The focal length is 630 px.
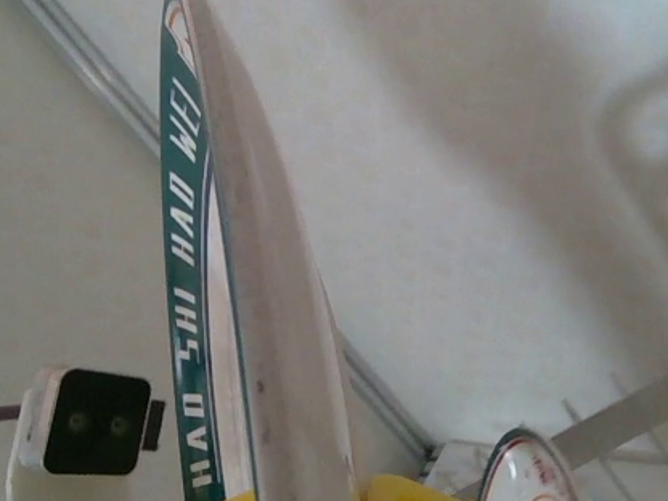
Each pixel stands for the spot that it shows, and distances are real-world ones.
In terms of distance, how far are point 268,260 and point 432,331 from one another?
75.8 cm

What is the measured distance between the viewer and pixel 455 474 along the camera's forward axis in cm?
93.0

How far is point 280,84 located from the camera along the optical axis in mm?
638

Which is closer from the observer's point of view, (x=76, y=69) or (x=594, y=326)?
(x=594, y=326)

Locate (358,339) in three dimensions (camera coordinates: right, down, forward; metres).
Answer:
(0.037, 0.133, 0.940)

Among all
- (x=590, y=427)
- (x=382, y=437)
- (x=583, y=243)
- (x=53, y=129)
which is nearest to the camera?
(x=590, y=427)

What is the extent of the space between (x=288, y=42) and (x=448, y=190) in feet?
0.671

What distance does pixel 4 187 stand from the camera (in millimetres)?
748

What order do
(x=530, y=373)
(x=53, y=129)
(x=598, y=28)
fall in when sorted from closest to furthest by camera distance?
(x=598, y=28)
(x=530, y=373)
(x=53, y=129)

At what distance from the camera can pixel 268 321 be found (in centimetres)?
6.2

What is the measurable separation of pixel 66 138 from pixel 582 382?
0.689m

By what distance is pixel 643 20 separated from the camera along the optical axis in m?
0.397

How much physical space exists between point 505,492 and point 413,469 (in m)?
0.760

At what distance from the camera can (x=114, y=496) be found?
0.258m

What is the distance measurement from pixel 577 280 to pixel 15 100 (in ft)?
2.224

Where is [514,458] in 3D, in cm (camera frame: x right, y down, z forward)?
(8.9, 10.2, 30.6)

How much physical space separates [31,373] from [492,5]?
0.627 metres

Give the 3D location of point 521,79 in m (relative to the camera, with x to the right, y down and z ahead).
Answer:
(0.141, -0.129, 0.475)

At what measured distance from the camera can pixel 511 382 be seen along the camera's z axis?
30.95 inches

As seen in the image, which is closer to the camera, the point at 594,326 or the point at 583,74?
the point at 583,74

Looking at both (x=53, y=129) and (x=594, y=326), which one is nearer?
(x=594, y=326)

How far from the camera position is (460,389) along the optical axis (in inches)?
34.34

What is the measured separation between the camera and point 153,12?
2.231 ft
